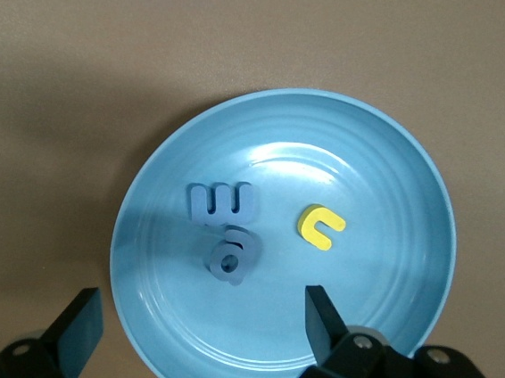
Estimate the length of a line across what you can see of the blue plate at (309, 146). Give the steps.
Physical span ≈ 18.9 cm
Opposite edges: (114, 233), (454, 233)
Apparent span = 454 − 114 = 340 px
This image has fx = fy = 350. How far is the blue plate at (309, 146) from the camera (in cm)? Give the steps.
Distance = focal length × physical span / apparent span = 350 × 18.9 / 340 = 19.5 cm
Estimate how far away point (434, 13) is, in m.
0.205
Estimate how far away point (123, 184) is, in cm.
20.2
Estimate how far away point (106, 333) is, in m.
0.214
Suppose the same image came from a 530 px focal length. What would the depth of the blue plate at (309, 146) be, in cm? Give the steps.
Distance = focal length × physical span / apparent span = 530 × 18.9 / 340 = 29.5 cm
